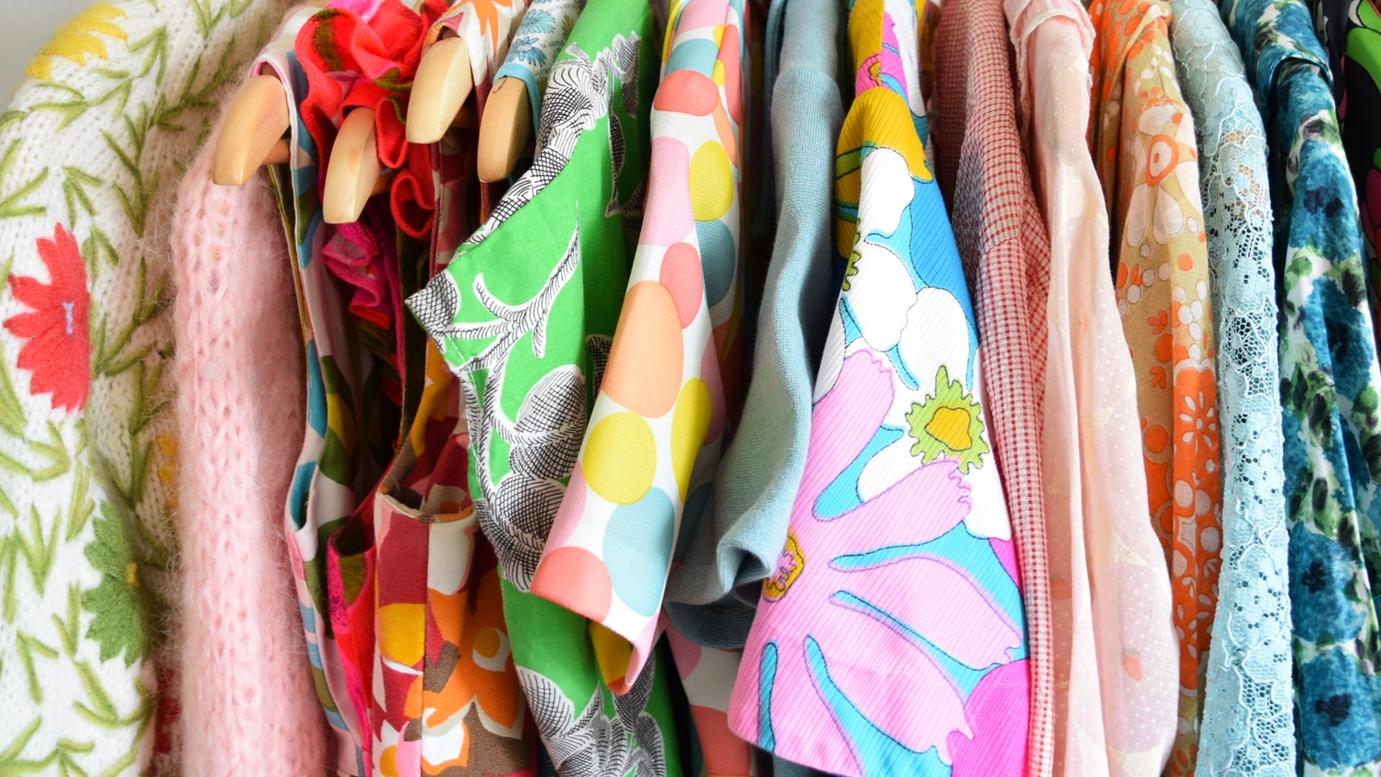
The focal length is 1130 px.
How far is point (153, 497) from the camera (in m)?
0.550
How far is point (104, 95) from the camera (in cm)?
52.7
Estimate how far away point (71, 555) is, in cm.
50.4
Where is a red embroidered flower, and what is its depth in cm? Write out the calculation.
Pixel: (57, 323)
Opposite edges: (57, 226), (59, 405)
Apparent size = sqrt((59 - 57)^2 + (405 - 226)^2) = 179 px
Physical size: about 8.0 cm
Depth = focal length * physical size / apparent size = 1130 * 8.0 / 179 = 50.5 cm
